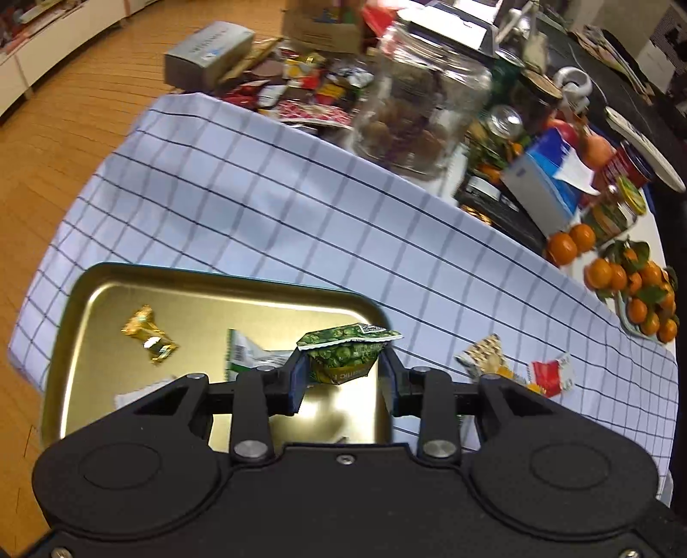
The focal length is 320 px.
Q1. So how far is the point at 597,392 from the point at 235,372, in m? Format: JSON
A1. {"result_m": 0.427}

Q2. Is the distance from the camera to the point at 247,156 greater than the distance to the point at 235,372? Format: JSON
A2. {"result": true}

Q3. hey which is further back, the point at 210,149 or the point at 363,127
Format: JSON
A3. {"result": "point at 363,127"}

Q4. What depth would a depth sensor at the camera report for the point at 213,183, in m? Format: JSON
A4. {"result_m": 0.292}

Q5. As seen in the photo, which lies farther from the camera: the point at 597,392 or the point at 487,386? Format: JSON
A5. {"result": "point at 597,392"}

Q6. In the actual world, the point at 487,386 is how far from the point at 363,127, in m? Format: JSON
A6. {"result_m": 0.330}

